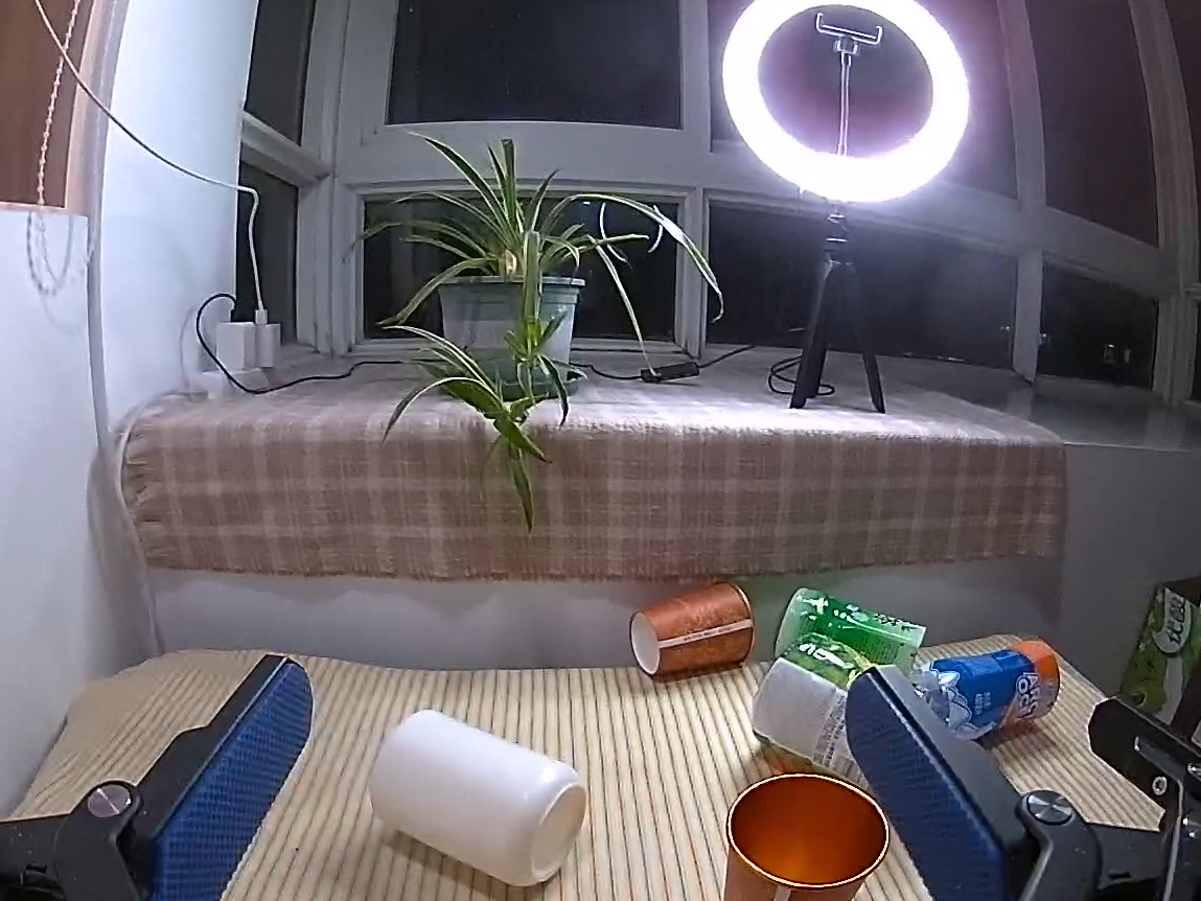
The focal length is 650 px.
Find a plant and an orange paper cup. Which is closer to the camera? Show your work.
Plant: at (504, 230), depth ≈ 59.2 cm
Orange paper cup: at (701, 631), depth ≈ 48.8 cm
Comparison: 48.8 < 59.2
Closer to the camera: orange paper cup
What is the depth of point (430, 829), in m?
0.288
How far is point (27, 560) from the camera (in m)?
0.372
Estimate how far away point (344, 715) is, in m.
0.434
